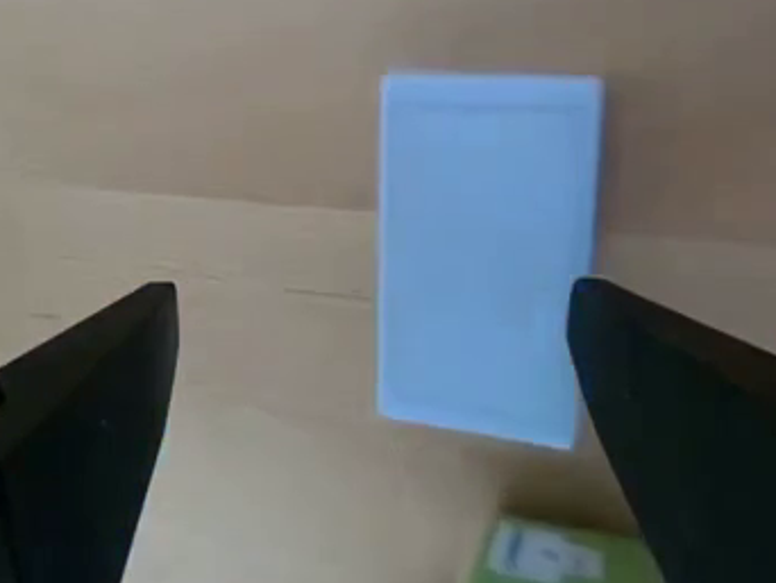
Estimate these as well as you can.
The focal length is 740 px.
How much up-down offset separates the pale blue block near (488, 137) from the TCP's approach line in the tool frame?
up by 23mm
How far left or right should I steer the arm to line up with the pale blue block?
right by 17mm
